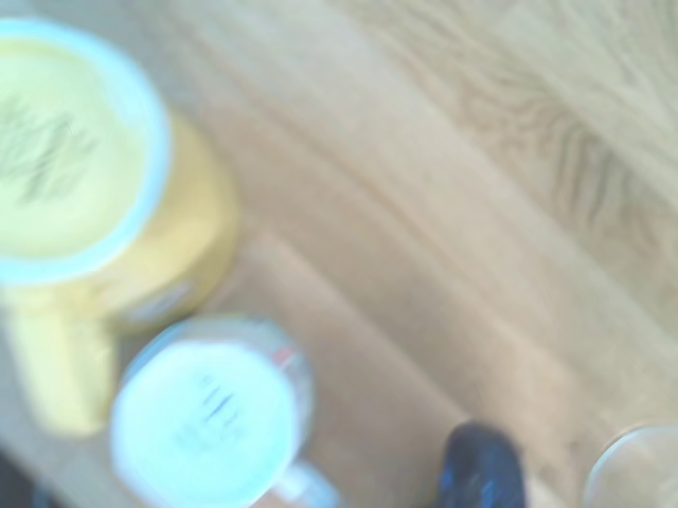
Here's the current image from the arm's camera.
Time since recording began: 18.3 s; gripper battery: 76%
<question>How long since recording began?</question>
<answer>Recording began 18.3 s ago.</answer>
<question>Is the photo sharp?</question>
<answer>No, it's blurry</answer>
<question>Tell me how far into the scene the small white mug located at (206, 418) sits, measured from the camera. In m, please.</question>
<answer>around 0.217 meters</answer>
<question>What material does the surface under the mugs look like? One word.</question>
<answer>Wood</answer>
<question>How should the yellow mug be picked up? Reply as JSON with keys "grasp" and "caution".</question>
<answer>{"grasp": "by the handle or around the body", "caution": "grip gently and avoid knocking the mug beside it"}</answer>
